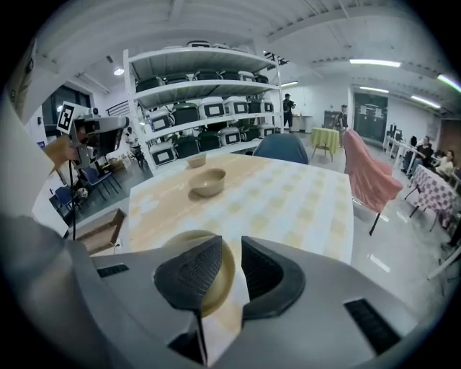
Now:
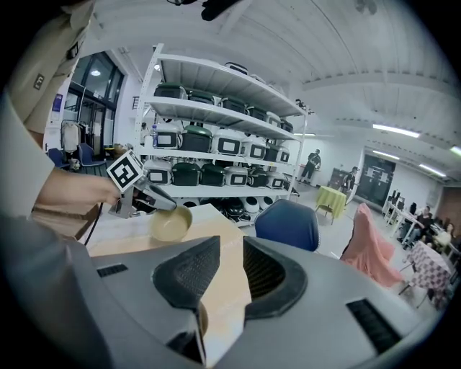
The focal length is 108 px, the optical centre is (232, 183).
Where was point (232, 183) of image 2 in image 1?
[228, 143]
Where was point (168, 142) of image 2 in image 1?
[163, 124]
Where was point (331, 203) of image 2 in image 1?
[326, 141]
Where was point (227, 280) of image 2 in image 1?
[235, 170]
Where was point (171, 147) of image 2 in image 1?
[166, 127]
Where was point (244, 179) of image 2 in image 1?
[238, 137]
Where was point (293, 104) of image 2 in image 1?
[261, 58]
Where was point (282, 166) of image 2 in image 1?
[267, 115]
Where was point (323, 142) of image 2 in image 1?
[307, 88]
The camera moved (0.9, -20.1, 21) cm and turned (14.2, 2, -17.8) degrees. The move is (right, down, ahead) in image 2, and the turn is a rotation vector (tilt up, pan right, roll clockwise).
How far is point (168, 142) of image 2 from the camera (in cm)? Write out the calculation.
Same point in image 1: (163, 124)
Lens distortion: too large to triangulate
Depth by eye ≈ 93.7 cm
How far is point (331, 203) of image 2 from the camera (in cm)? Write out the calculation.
Same point in image 1: (326, 141)
Lens distortion: too large to triangulate
Depth by eye ≈ 172.8 cm
